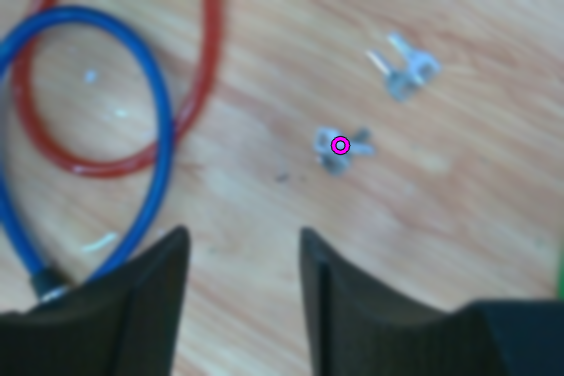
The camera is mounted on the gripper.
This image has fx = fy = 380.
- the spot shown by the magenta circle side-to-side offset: 2.5 in to the right
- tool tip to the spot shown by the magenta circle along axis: 4.6 in
